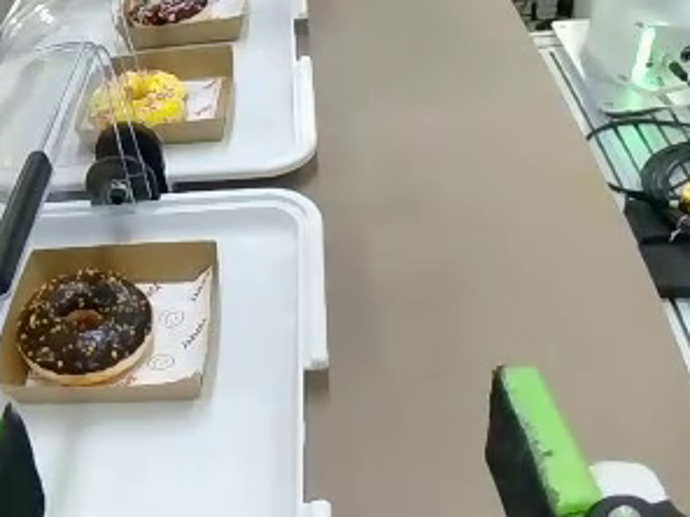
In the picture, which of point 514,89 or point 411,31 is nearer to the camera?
point 514,89

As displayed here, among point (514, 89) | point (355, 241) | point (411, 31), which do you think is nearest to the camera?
point (355, 241)

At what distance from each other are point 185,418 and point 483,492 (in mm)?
188

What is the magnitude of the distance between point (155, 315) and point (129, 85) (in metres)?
0.284

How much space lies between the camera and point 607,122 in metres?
1.014

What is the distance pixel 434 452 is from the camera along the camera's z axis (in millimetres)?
504

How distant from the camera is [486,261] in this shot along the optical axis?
0.623 m

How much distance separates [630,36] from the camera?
1006mm

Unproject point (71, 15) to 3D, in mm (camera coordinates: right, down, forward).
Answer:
(-194, -175, 565)

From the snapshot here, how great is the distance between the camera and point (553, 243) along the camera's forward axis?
63.5cm

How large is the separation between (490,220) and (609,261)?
100mm

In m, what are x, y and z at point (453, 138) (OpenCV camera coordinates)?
(0.097, -0.103, 0.736)

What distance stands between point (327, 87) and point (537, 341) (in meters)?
0.356

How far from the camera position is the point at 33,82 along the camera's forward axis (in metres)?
0.500

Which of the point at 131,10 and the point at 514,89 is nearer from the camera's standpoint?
the point at 514,89

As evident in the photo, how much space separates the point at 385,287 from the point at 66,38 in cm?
28.9

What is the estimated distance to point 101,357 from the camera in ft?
1.714

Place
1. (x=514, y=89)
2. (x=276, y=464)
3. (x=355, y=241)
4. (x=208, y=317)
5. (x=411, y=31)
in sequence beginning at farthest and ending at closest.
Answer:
(x=411, y=31)
(x=514, y=89)
(x=355, y=241)
(x=208, y=317)
(x=276, y=464)

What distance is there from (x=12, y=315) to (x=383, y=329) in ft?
0.837

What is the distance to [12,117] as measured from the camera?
1.553ft

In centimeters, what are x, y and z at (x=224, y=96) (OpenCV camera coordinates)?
(-11.0, -15.0, 77.0)

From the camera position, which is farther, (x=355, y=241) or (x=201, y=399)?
(x=355, y=241)

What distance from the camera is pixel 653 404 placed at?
1.722ft
